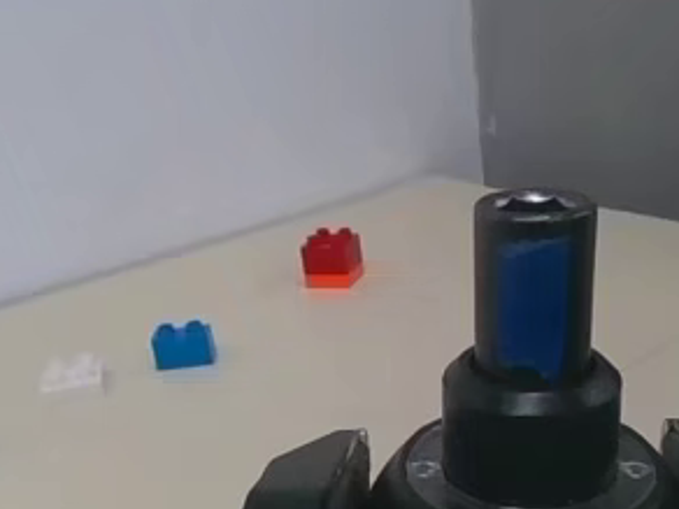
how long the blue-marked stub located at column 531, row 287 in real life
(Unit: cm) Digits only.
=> 1.1
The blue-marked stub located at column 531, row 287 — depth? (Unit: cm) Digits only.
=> 7.6
